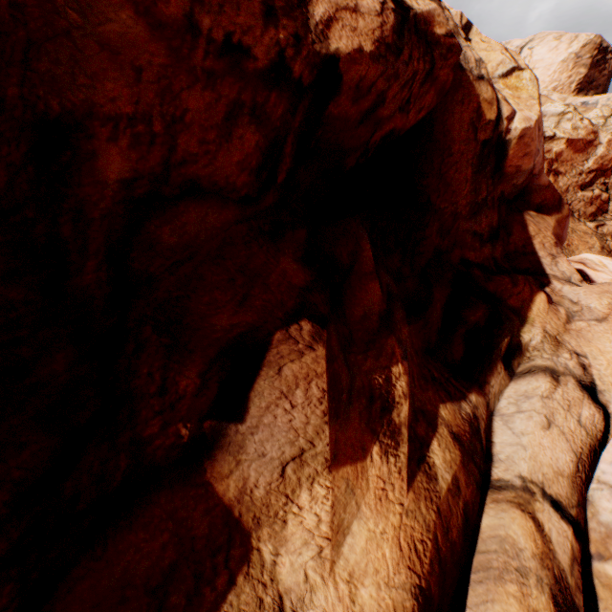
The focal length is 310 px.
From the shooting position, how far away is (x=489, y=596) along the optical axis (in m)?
3.40

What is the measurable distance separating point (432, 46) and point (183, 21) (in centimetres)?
376

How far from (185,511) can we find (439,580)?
9.11ft

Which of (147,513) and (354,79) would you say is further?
(354,79)

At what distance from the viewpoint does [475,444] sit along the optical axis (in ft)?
14.6

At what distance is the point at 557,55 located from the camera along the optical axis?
74.6 m

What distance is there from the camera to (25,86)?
2.20m

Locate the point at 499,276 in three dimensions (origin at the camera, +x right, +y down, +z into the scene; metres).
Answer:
(4.39, -0.66, 6.94)

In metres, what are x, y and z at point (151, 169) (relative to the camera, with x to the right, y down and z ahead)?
(-1.40, -1.23, 2.77)

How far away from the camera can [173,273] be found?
298 cm

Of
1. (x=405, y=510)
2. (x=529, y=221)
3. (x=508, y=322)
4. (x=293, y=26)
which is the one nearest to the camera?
(x=293, y=26)

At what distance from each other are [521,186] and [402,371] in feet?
26.2

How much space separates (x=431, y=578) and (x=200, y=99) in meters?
5.18

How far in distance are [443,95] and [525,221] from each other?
197 inches

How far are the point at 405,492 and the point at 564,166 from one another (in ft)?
81.7

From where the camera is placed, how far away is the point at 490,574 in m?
3.52

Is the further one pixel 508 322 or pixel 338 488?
pixel 508 322

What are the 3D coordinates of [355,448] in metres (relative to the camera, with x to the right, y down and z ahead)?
(0.54, 1.57, 3.37)

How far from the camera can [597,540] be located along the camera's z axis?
4.57 m

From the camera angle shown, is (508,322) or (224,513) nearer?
(224,513)

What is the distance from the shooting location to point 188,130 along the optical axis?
277 centimetres

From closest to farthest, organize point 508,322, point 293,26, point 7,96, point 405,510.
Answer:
point 7,96 → point 293,26 → point 405,510 → point 508,322

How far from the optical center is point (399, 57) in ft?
12.8
